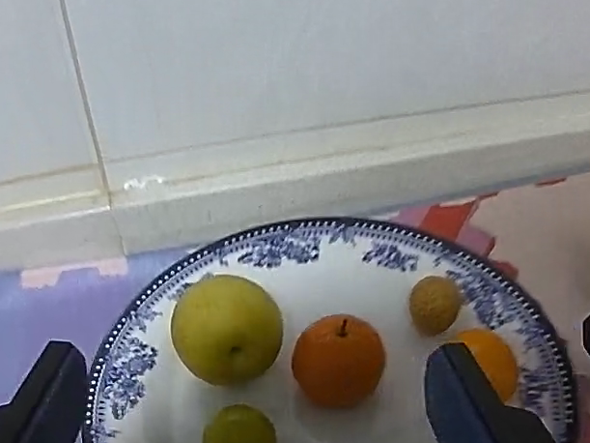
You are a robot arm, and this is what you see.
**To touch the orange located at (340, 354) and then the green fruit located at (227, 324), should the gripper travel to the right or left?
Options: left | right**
left

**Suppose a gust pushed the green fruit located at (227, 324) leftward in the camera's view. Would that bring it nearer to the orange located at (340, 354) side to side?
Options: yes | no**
no

